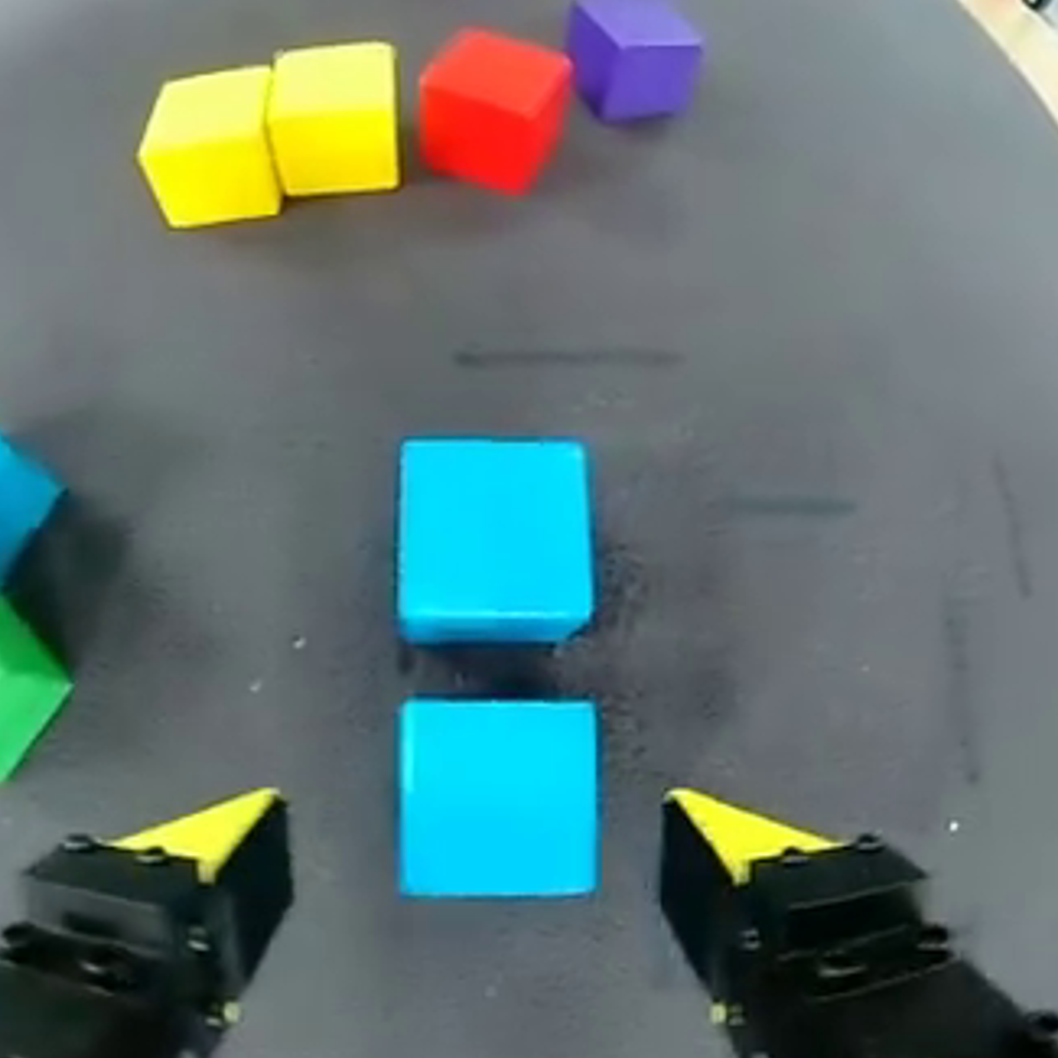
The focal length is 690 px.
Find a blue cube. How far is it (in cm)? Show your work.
Pixel: (496, 799)
Edge pixels: (398, 797), (600, 797)
Size in the image = 600 − 398 = 202 px
True size ≈ 3.0 cm
Depth = focal length × true size ÷ size in the image = 690 × 3.0 ÷ 202 = 10.2 cm
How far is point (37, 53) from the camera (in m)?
0.178
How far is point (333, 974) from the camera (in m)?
0.114
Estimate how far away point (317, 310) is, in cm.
15.1
